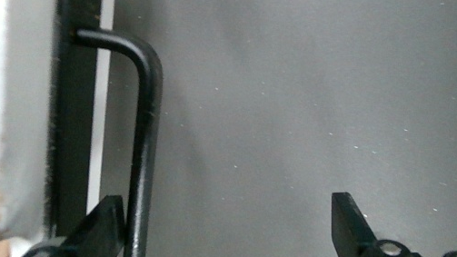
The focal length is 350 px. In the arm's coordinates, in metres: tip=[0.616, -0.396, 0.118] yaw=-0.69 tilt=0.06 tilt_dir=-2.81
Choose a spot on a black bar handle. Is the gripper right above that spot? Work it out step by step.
Black bar handle: pixel (145, 153)
Going straight down, the gripper lands at: (245, 137)
Error right in the image: about -0.030 m
Error up in the image: about 0.040 m, after correcting for the viewing angle (in raw pixels, the point is below the landing spot)
Image right, in the arm's axes = (cos(yaw), sin(yaw)) = (cos(-0.69), sin(-0.69)) = (0.771, -0.637)
Image up, in the arm's axes = (-sin(yaw), cos(yaw)) = (0.637, 0.771)
Move = error right * image right + error up * image up = -0.030 * (0.771, -0.637) + 0.040 * (0.637, 0.771) = (0.002, 0.050) m
New position = tip + move = (0.616, -0.396) + (0.002, 0.050) = (0.618, -0.346) m
Length of the move = sqrt(0.002^2 + 0.050^2) = 0.050 m
Lined up (within 0.02 m)? 0.050 >= 0.02, so no
